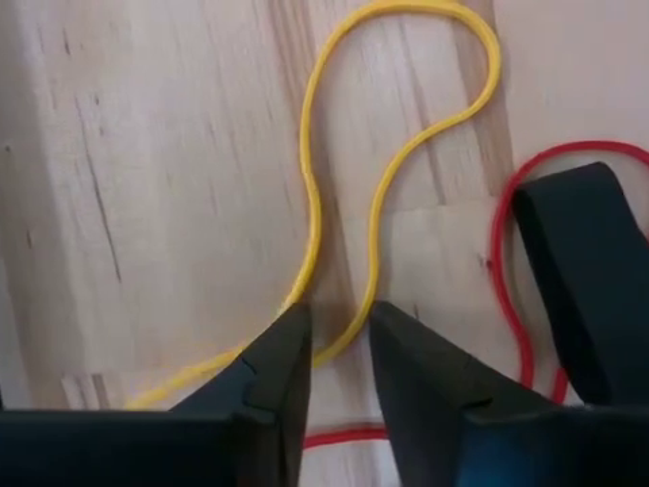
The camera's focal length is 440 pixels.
The additional distance from the camera to the surface at 198,360, beyond the surface at 288,443, is 47 millimetres.
The additional distance from the camera to the surface at 599,49, beyond the surface at 396,363, is 22 millimetres.
In camera coordinates, the surface at 7,152 has a depth of 106 millimetres.
Relative to the camera, the surface at 242,173 sits at a depth of 106 millimetres.
In camera coordinates, the surface at 37,229 has a depth of 107 millimetres.
